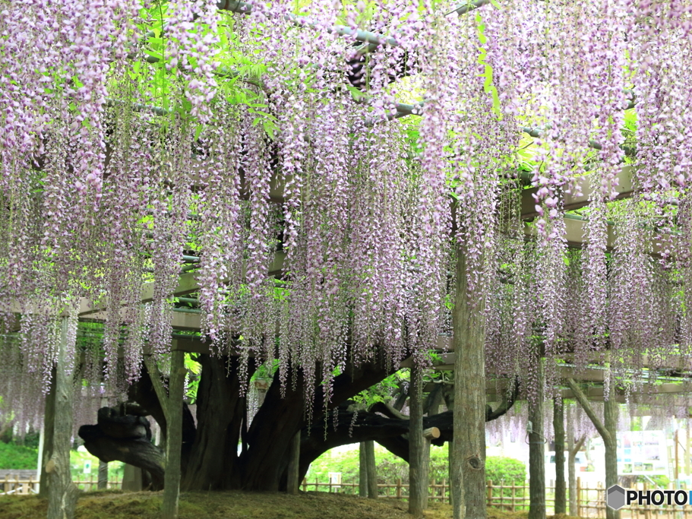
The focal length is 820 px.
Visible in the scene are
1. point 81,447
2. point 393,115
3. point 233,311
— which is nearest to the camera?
point 393,115

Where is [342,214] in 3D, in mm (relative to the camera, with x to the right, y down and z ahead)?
(-21, -249, 4563)

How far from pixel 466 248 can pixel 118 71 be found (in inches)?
107

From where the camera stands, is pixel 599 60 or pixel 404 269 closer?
pixel 599 60

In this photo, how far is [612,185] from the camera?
380 cm

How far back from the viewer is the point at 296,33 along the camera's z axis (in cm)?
362

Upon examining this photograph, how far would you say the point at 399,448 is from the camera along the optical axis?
34.2 ft

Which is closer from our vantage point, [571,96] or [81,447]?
[571,96]

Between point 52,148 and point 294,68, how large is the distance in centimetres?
127

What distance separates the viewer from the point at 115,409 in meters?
11.0

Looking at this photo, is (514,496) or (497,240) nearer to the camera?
(497,240)

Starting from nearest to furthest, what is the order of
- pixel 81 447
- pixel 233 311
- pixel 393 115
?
pixel 393 115 → pixel 233 311 → pixel 81 447

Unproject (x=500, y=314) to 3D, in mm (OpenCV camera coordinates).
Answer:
(1436, 516, 7644)

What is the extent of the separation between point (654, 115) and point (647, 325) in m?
3.78

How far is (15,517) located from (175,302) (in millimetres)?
2796

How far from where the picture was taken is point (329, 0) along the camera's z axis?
355 centimetres

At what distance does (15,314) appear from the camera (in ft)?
25.9

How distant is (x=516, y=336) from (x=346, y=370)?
2008 mm

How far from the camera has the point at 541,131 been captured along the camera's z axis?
3511 mm

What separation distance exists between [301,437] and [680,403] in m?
9.17

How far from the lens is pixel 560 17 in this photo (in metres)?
3.37

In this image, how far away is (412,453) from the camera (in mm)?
8965

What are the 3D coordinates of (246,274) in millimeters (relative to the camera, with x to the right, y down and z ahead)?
(-560, 85, 4628)
